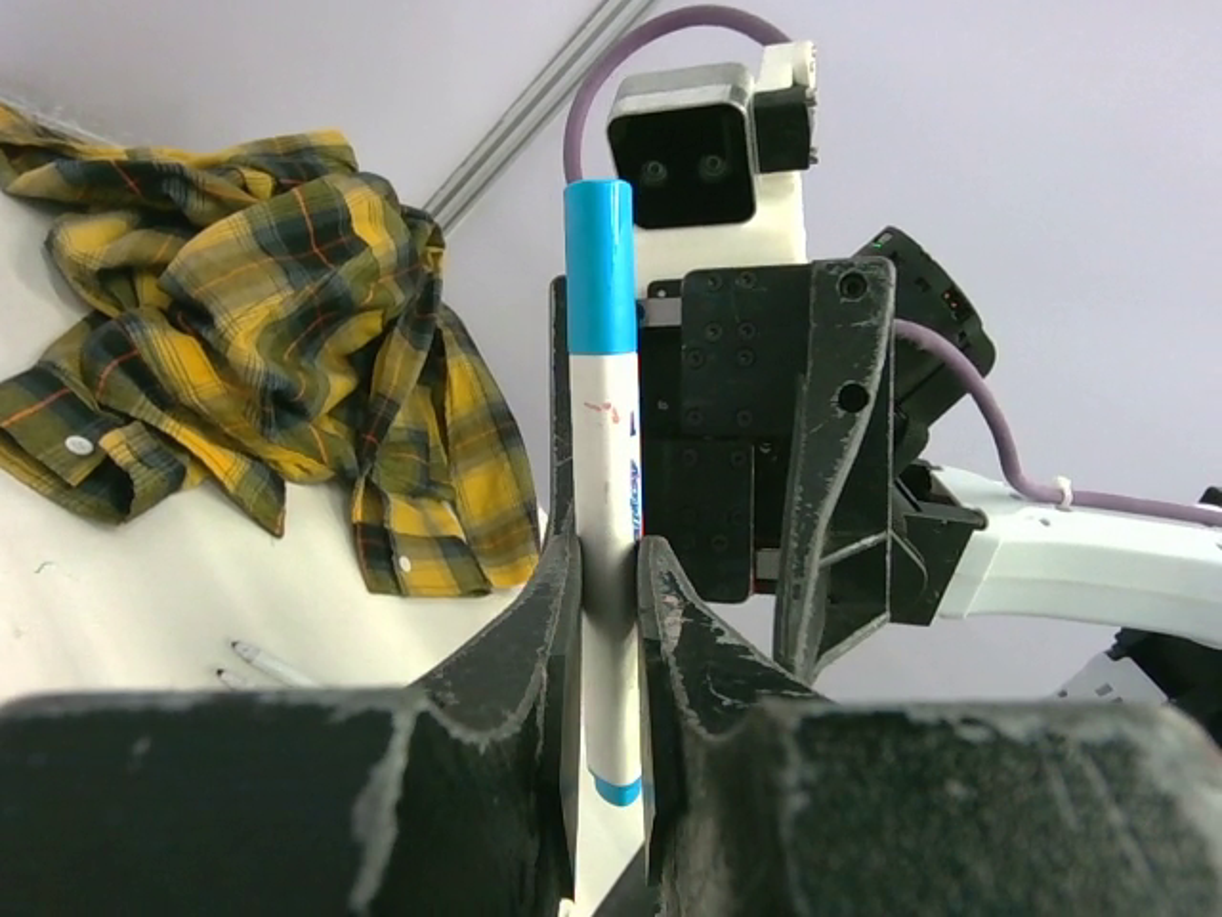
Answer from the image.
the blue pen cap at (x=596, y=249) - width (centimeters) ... 1.2
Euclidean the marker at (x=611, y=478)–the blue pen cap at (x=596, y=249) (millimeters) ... 40
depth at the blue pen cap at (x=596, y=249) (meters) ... 0.129
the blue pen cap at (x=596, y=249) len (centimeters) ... 3.0
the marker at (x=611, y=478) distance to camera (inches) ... 5.3
